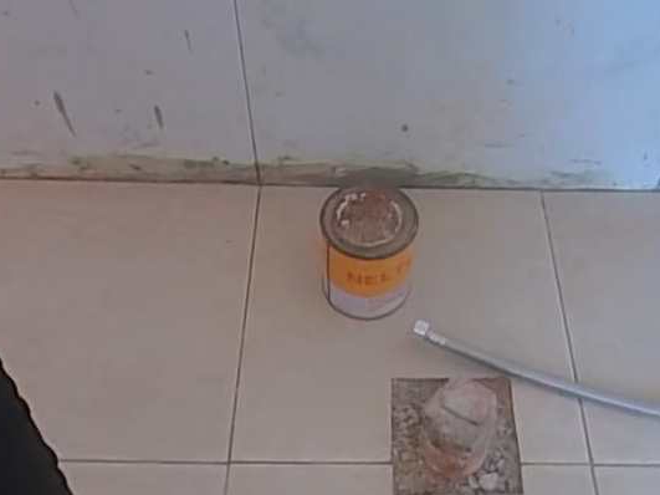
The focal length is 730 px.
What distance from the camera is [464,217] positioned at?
688 mm

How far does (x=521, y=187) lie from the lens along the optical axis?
0.711 metres

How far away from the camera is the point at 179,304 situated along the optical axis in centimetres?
66.5

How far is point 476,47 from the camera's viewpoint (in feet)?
1.885

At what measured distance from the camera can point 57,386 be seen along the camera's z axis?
24.34 inches

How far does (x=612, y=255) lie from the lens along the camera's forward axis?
2.185 ft

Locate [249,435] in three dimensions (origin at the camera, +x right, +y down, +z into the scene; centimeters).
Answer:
(-6.6, 15.3, 60.0)

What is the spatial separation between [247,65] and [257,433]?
30.5 cm

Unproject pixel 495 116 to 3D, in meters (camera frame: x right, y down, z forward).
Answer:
(0.146, -0.116, 0.640)

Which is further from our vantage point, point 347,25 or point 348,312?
point 348,312

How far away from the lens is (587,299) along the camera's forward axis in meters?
0.644

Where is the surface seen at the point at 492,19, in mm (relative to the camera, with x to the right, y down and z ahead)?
(123, -172, 547)

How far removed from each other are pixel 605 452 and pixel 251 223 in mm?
370

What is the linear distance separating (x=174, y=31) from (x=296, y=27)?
0.099m

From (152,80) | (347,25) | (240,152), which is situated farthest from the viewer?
(240,152)

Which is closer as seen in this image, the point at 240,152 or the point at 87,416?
the point at 87,416

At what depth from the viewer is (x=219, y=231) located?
2.288 feet

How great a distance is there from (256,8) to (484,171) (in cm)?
26.8

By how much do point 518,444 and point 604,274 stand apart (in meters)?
0.183

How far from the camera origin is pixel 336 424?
0.598 m

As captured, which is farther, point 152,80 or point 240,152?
point 240,152

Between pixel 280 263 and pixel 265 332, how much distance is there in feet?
0.228

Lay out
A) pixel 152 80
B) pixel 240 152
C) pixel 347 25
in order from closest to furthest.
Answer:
pixel 347 25, pixel 152 80, pixel 240 152
